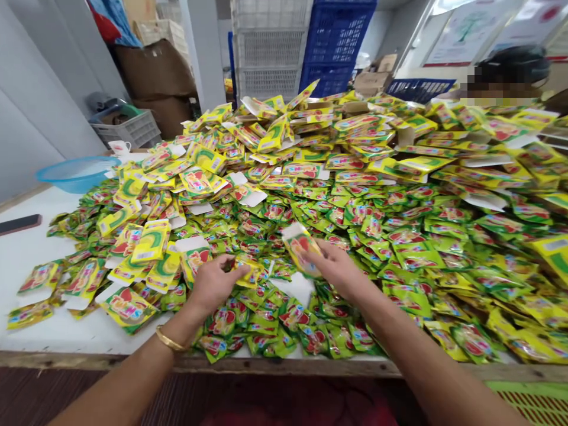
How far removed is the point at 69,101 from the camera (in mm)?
1035

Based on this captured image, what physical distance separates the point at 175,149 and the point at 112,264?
1.205 feet

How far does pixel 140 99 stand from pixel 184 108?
0.429 meters

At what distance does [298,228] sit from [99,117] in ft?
6.656

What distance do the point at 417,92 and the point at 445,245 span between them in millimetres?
3040

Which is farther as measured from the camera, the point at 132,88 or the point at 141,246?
the point at 132,88

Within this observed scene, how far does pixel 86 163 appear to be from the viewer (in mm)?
758

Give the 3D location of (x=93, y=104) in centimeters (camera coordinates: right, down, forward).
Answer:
(-145.5, -110.9, 117.6)

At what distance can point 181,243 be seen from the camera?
316mm

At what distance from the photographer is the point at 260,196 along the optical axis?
436 mm

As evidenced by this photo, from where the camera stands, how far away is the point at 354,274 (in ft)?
0.895

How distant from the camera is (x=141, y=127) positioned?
1443 millimetres

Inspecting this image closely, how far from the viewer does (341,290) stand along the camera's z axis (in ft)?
0.886

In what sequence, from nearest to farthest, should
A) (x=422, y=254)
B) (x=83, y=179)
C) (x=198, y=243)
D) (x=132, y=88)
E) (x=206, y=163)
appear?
(x=198, y=243) → (x=422, y=254) → (x=206, y=163) → (x=83, y=179) → (x=132, y=88)

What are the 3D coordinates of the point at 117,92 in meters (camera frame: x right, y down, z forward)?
(-1.450, -1.401, 1.377)

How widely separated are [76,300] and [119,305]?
101 millimetres

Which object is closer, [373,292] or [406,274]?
[373,292]

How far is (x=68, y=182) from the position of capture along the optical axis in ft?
1.883

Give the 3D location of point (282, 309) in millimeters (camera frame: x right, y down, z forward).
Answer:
(-6, 236, 346)

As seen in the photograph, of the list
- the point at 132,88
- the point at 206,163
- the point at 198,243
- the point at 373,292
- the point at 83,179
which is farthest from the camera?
the point at 132,88

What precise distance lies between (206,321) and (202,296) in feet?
0.427

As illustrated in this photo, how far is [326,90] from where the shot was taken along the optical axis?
2.329m

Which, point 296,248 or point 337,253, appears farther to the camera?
point 296,248
